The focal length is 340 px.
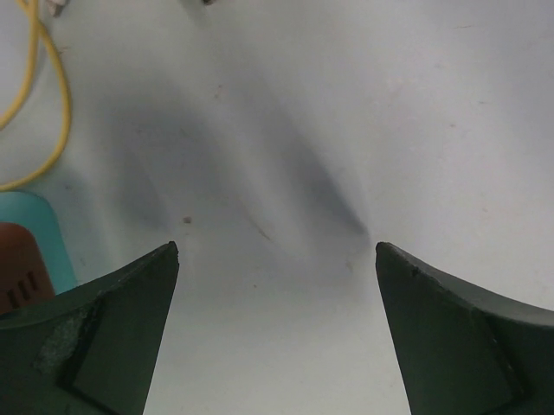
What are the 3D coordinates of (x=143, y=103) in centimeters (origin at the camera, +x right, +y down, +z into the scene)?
(-5.9, -4.6, 14.5)

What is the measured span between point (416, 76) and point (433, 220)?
65 millimetres

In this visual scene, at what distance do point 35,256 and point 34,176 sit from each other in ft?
0.149

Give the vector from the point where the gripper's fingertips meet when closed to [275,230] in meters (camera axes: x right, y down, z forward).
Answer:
(0.000, -0.008, 0.012)

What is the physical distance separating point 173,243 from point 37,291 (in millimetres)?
54

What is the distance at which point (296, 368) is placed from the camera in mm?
185

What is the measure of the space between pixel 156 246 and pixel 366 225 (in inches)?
4.02

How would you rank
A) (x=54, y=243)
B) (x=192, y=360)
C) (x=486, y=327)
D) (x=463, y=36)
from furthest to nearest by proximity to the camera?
(x=192, y=360) → (x=54, y=243) → (x=463, y=36) → (x=486, y=327)

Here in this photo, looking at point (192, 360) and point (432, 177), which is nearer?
point (432, 177)

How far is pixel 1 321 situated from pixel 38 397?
0.017 meters

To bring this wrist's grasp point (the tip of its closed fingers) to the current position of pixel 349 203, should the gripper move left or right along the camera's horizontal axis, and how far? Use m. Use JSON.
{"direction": "right", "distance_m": 0.034}

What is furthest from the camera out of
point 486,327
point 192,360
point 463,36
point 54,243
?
point 192,360

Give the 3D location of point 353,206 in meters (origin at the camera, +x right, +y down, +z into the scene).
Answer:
(0.034, -0.002, 0.157)

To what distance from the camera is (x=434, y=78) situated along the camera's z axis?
0.459 feet

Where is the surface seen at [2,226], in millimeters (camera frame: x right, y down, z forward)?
(-105, 6, 127)

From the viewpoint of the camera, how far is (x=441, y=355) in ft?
0.291

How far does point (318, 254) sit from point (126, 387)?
0.096 m

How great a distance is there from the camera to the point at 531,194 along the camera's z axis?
15.4 cm

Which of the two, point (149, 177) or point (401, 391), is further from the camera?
point (401, 391)

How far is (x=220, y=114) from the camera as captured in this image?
146mm

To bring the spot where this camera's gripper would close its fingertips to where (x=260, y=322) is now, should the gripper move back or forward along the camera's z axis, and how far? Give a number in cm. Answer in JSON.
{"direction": "forward", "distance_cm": 2.7}

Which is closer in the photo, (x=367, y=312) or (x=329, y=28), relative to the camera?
(x=329, y=28)

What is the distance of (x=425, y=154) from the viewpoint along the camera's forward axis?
0.490 ft

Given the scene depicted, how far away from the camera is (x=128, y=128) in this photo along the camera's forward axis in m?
0.148

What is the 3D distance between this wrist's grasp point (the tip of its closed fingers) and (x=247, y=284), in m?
0.032

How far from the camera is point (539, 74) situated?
139 millimetres

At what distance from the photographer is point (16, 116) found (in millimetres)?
147
